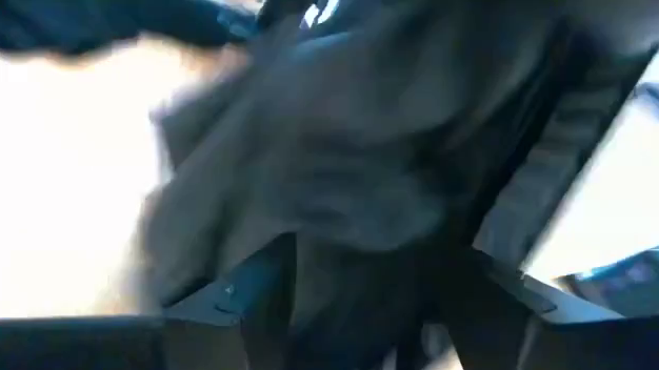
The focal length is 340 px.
Query: How far away from the viewer does the point at column 6, row 305 sit? Measure in inches. Round it. Leave out the unit.
Result: 6
Query: Depth to the point at column 133, row 107, please. Measure in inches. Round it. Leave out the unit.
Result: 11
Query: So which is further, the point at column 120, row 65 or the point at column 505, row 299?
Result: point at column 120, row 65
Query: how far away is the point at column 504, row 334 from the camera in this shot
Measure in inches. Round it. Leave out the unit.
Result: 3
Query: Distance from camera to the point at column 127, row 85: does it exceed 5 inches?
Result: yes
Query: Is the point at column 91, row 104 less than 5 inches away from where the picture was taken?
Result: no
Query: Determine the distance from the point at column 504, row 334 to the point at column 133, row 107. Measure in inches. Round it. Leave out the unit.
Result: 12
Query: How far apart are the point at column 505, row 299 and the point at column 6, row 305 in real space, point to point? Measure in inches. Round it. Leave out the unit.
Result: 9
